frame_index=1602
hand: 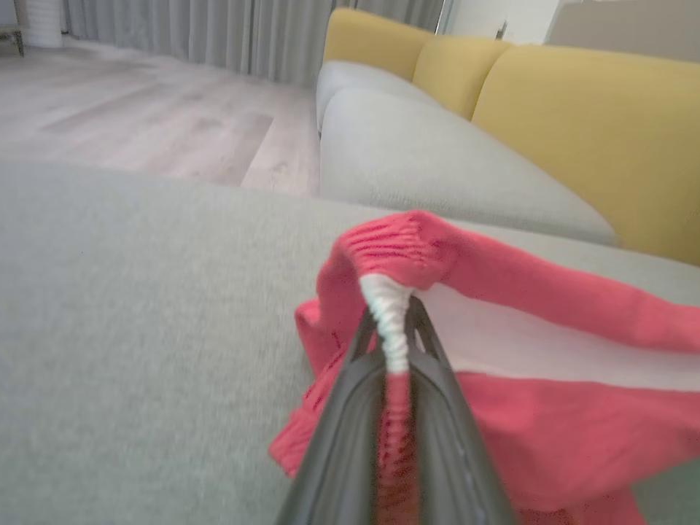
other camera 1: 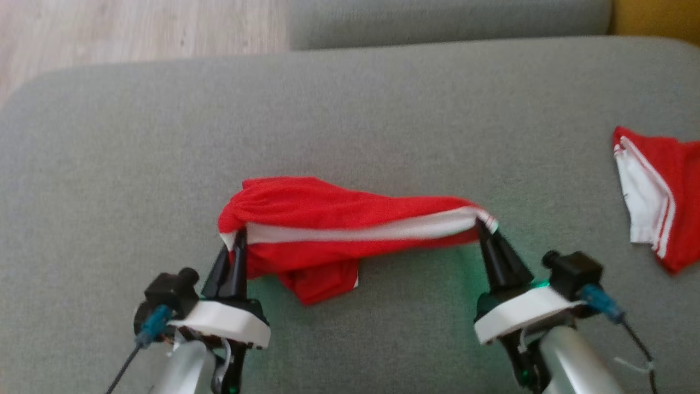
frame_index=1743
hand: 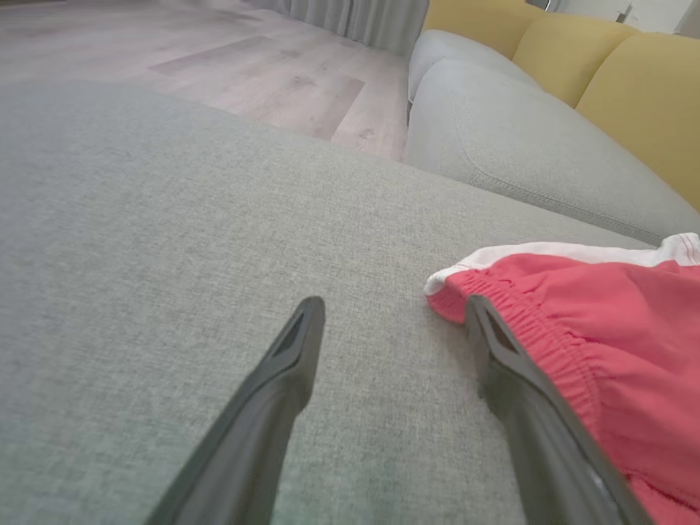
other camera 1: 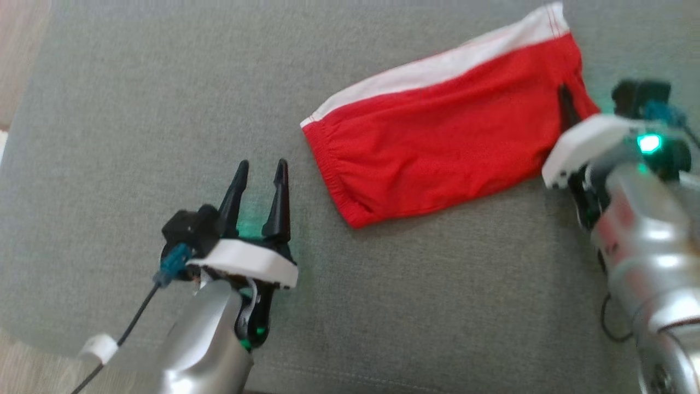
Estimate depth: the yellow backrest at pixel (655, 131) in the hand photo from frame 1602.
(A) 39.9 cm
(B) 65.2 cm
(B) 65.2 cm
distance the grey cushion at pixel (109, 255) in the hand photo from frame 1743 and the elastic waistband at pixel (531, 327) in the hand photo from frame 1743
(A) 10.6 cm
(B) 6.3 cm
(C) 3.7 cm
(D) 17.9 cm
(D) 17.9 cm
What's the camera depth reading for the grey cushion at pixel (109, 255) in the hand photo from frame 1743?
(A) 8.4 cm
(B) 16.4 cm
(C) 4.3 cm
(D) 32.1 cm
(B) 16.4 cm
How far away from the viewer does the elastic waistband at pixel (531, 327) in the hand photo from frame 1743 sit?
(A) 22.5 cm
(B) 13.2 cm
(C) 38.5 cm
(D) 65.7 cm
(B) 13.2 cm
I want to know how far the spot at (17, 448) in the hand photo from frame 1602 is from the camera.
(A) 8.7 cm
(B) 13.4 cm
(B) 13.4 cm
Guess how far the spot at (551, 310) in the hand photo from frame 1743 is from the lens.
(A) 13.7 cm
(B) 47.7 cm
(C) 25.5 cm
(A) 13.7 cm
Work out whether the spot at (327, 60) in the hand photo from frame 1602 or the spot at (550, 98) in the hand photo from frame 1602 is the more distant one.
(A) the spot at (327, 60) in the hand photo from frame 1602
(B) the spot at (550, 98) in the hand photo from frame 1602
(A) the spot at (327, 60) in the hand photo from frame 1602
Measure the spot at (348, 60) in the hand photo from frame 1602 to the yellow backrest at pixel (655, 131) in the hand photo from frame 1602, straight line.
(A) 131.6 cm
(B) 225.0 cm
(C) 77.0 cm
(B) 225.0 cm
